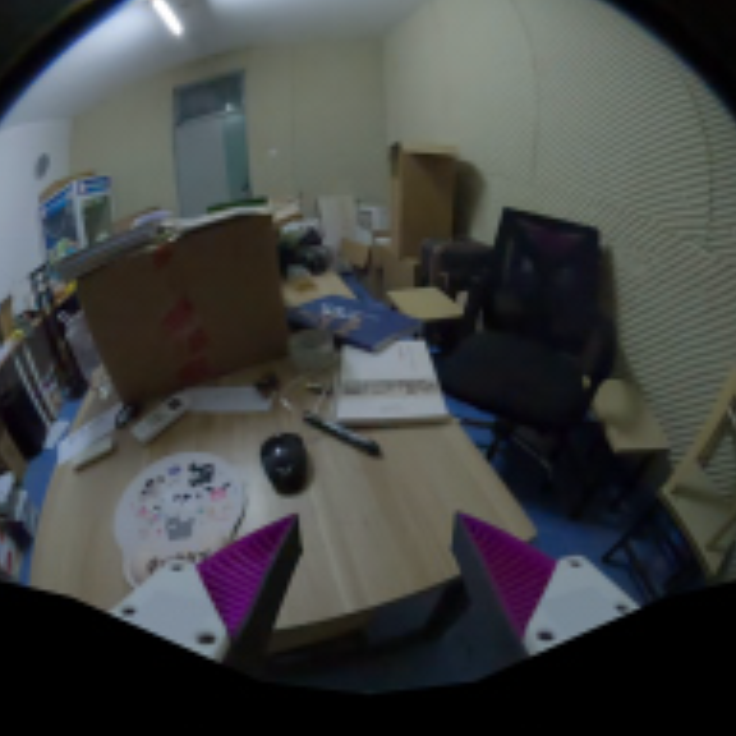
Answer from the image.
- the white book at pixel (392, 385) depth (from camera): 59 cm.
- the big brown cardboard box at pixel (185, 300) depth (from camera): 57 cm.
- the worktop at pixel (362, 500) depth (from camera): 41 cm.
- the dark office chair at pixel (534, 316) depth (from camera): 128 cm.
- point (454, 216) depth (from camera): 232 cm.
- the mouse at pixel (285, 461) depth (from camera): 43 cm.
